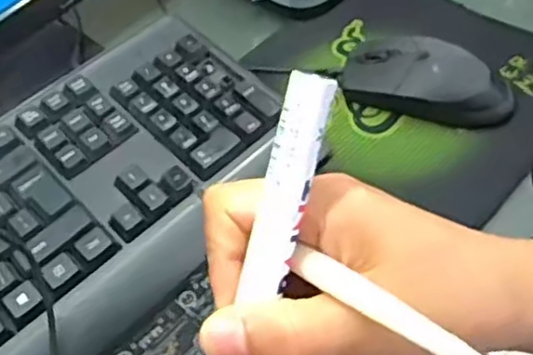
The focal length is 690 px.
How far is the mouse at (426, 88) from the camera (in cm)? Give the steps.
Edges: (338, 70), (514, 111)
True size: about 12.4 cm
Apparent size = sqrt((514 - 338)^2 + (111 - 70)^2) = 181 px
Depth = focal length * true size / apparent size = 690 * 12.4 / 181 = 47.3 cm
